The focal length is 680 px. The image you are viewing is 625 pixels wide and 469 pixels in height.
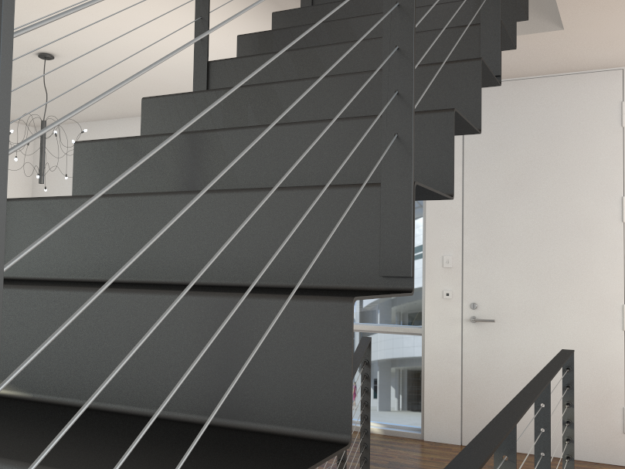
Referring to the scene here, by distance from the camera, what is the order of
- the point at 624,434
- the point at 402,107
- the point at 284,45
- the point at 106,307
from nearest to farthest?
the point at 106,307
the point at 402,107
the point at 284,45
the point at 624,434

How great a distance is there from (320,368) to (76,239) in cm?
69

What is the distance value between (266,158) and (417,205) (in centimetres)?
307

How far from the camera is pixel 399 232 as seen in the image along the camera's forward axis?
1.02 metres

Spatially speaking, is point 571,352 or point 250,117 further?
point 571,352

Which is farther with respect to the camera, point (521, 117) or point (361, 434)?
point (521, 117)

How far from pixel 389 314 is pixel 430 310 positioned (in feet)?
0.97

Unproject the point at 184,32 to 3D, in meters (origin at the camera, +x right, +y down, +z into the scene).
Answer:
(-0.64, -1.00, 3.39)

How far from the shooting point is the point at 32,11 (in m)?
3.14

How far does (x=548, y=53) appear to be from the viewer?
3.65 meters

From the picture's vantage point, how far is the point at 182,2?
3.01m

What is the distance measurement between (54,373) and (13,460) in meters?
0.30

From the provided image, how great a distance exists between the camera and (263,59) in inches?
78.8

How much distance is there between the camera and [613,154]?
152 inches

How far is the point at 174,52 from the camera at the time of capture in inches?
20.7

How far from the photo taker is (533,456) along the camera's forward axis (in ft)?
12.9

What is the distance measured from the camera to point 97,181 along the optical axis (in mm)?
1604

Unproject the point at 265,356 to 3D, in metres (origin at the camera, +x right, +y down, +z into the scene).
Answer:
(-0.06, 0.15, 0.84)

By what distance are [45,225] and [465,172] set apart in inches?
127

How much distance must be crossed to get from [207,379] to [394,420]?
147 inches

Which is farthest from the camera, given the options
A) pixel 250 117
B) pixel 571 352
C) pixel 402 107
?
pixel 571 352

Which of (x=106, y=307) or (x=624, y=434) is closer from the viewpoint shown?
(x=106, y=307)

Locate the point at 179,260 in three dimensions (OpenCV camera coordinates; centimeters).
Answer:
(-23, 5, 119)
